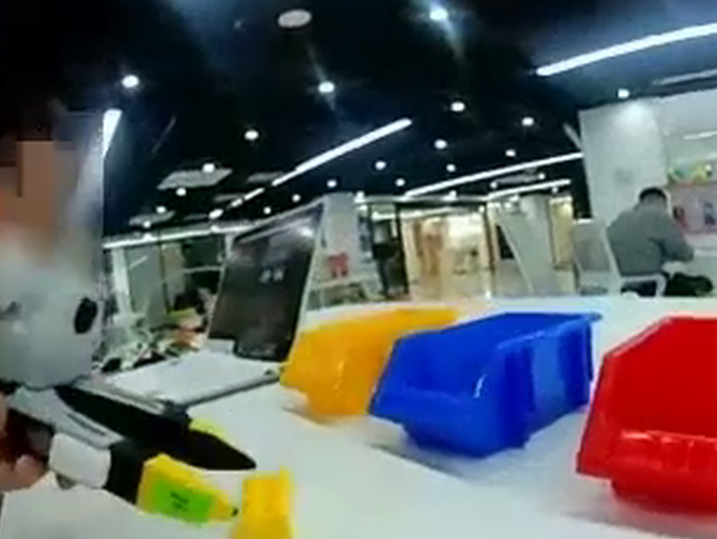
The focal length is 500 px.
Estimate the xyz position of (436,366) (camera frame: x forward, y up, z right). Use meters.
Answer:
(0.414, -0.082, 0.066)

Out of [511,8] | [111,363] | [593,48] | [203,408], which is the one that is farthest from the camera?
[593,48]

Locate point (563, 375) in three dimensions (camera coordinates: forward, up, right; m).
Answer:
(0.362, -0.081, 0.161)

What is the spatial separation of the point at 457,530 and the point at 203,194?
5.637 meters

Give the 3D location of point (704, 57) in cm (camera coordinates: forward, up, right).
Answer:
(355.2, 216.4, 314.1)

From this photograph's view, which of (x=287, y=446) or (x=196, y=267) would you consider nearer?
(x=287, y=446)

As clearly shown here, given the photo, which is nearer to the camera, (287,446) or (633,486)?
(633,486)

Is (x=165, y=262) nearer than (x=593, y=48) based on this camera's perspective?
No

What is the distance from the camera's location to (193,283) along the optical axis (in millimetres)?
5280

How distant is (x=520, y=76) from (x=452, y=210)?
162.1cm

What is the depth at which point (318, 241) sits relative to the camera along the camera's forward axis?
2.407 ft

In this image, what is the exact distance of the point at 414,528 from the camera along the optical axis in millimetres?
241

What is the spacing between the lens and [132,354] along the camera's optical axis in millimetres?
1077

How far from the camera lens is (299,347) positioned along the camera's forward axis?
1.769 feet

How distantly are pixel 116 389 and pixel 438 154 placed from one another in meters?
5.424

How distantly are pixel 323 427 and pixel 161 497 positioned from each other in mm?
240

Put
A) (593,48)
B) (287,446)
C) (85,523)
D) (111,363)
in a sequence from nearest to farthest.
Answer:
1. (85,523)
2. (287,446)
3. (111,363)
4. (593,48)

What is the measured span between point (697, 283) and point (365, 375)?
2.887m

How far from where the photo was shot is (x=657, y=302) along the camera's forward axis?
0.891 meters

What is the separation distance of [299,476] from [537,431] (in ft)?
0.600

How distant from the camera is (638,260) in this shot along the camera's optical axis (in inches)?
103.15

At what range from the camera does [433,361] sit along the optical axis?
16.29 inches

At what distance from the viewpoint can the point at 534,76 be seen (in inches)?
168.09
